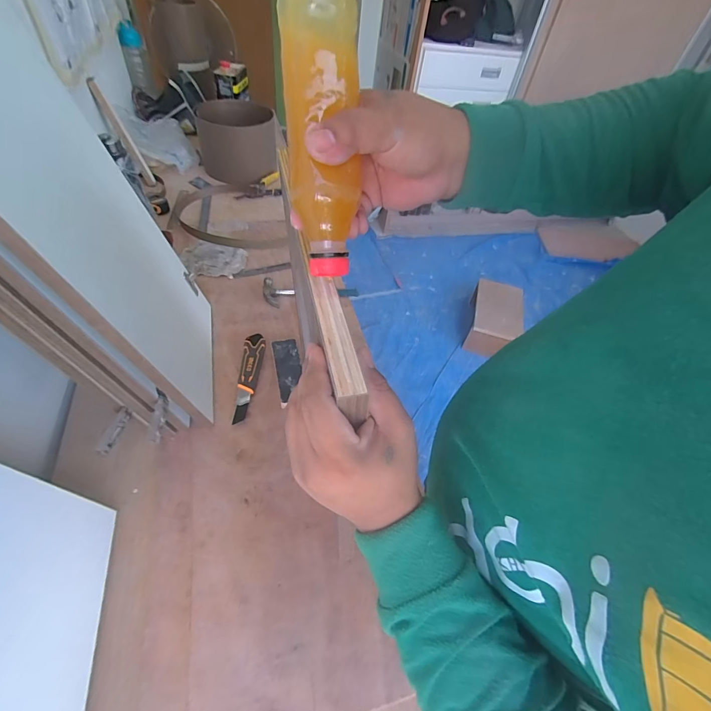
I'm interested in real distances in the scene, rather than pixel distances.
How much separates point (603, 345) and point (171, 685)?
2.044 ft

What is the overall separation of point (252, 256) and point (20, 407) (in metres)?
0.648

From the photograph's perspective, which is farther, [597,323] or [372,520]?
[372,520]

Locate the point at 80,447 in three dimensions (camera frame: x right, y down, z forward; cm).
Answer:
(-48.5, 16.1, 64.9)

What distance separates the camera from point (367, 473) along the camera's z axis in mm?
231

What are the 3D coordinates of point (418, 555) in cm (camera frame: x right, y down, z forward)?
(4.2, 13.2, 24.3)

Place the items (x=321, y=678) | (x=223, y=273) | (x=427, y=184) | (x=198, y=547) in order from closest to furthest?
1. (x=427, y=184)
2. (x=321, y=678)
3. (x=198, y=547)
4. (x=223, y=273)

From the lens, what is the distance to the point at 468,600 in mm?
236

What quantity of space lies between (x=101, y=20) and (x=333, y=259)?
5.055ft

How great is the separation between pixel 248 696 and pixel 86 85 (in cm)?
146.6

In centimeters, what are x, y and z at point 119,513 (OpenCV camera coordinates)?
(-39.0, 26.1, 60.8)

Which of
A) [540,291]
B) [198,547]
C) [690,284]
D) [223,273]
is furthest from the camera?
[540,291]

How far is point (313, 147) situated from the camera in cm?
23.0

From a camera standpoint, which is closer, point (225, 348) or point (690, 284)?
point (690, 284)

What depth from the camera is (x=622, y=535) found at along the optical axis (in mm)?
175

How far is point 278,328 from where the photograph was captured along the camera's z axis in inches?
35.69

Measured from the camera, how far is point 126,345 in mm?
515

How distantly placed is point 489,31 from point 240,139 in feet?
4.728

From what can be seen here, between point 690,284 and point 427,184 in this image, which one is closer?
point 690,284

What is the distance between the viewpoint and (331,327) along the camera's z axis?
0.266 m

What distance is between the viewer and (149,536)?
1.914 ft

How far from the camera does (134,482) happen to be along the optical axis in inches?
25.27
